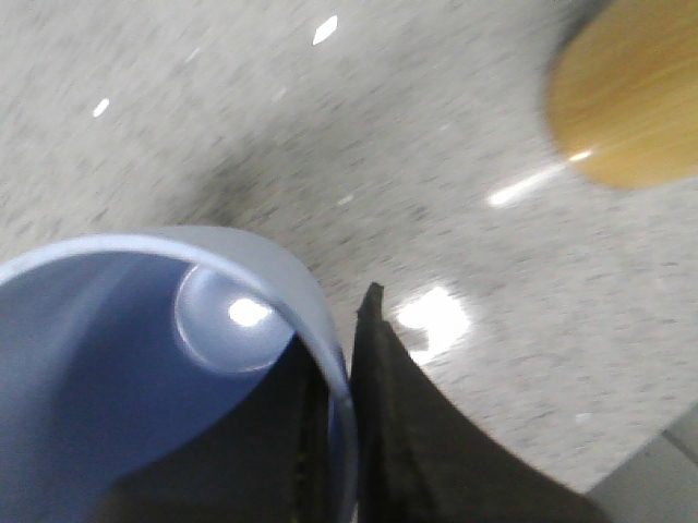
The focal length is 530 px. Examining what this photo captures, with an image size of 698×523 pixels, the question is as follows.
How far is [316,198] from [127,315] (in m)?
0.115

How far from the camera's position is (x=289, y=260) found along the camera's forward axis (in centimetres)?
14.9

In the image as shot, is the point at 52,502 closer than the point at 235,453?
No

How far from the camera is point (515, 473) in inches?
2.50

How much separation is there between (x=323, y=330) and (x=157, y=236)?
33mm

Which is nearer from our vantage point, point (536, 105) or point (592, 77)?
point (592, 77)

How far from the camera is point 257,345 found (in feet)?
0.610

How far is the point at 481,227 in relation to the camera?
250 millimetres

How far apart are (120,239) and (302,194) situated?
166mm

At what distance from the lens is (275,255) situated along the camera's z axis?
0.442ft

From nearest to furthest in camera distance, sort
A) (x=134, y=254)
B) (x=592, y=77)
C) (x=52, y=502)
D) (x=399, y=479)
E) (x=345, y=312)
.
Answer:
1. (x=399, y=479)
2. (x=52, y=502)
3. (x=134, y=254)
4. (x=592, y=77)
5. (x=345, y=312)

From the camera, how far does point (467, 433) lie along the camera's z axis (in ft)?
0.240

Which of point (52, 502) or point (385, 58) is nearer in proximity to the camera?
point (52, 502)

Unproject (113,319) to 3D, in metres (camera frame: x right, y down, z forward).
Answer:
(-0.064, 0.023, 0.147)

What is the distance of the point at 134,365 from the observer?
15.5 centimetres

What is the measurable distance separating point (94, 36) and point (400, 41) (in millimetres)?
143

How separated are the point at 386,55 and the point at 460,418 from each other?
0.691 ft

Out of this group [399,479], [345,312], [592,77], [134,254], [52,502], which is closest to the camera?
[399,479]

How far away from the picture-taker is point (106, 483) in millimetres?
127

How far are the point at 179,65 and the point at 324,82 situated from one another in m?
0.068

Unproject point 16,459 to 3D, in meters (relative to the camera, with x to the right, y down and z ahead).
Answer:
(-0.069, 0.046, 0.112)

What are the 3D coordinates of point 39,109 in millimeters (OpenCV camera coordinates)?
(-143, -59, 248)

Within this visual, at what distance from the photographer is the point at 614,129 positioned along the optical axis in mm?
194
